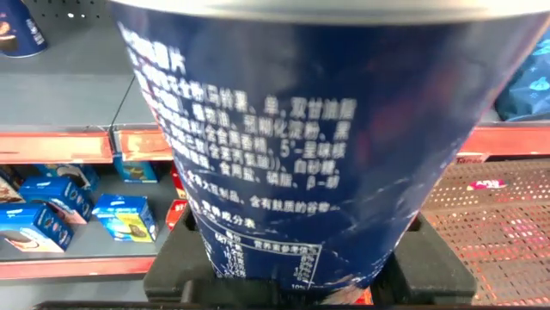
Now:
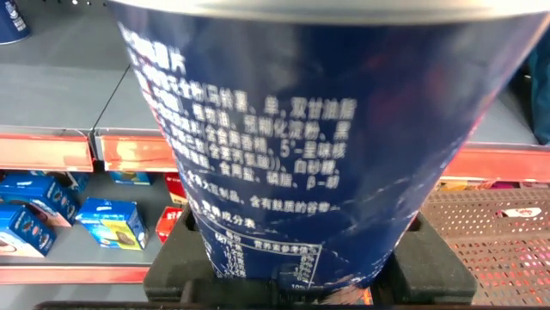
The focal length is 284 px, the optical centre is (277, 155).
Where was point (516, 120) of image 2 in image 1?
hidden
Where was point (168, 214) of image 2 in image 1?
[177, 206]
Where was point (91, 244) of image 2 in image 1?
[106, 238]
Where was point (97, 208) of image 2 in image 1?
[111, 203]
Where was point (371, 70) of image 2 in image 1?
on the gripper
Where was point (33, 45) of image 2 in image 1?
[50, 56]
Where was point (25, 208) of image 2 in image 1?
[46, 206]
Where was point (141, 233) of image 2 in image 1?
[152, 226]
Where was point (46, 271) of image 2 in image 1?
[65, 265]
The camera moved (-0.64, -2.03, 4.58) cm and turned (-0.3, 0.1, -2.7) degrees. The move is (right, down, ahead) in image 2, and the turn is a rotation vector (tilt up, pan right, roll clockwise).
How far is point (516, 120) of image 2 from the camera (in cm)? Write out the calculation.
Match in image 1: hidden, so can't triangulate
Depth by eye ≈ 35.9 cm
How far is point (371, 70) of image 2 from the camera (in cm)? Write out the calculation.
Match in image 1: it moves with the camera, so can't triangulate
Depth by eye ≈ 3.4 cm
